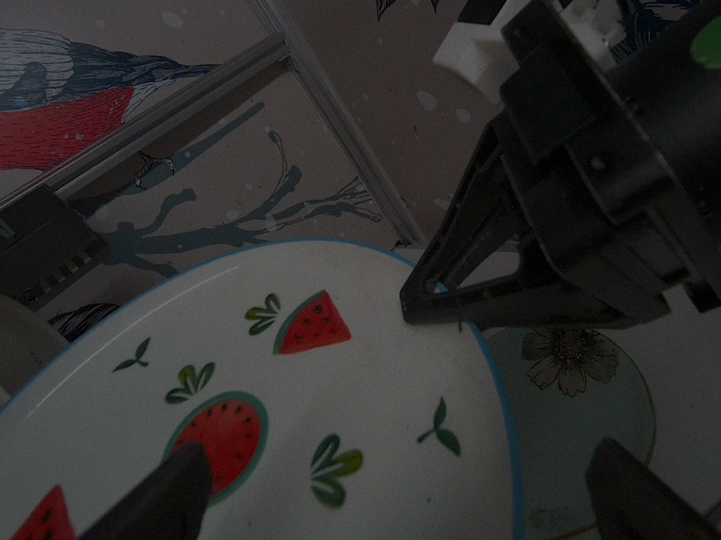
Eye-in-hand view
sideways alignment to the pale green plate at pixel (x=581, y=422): right 165 mm
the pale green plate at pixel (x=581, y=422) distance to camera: 339 mm
